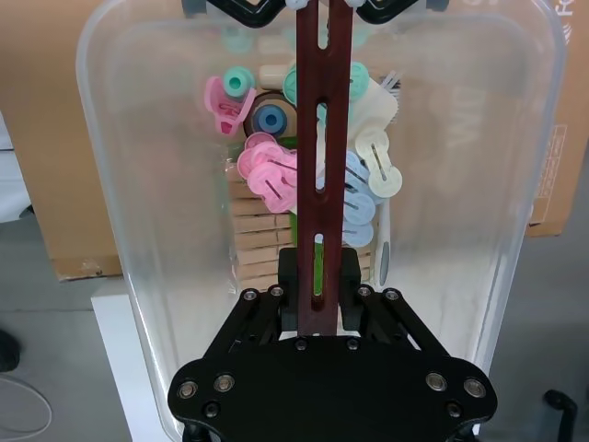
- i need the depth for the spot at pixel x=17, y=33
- 34.0 centimetres
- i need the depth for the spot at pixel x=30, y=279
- 95.2 centimetres
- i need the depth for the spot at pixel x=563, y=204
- 46.3 centimetres
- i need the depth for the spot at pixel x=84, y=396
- 109.2 centimetres
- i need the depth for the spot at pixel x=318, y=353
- 11.9 centimetres
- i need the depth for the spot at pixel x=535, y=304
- 111.8 centimetres
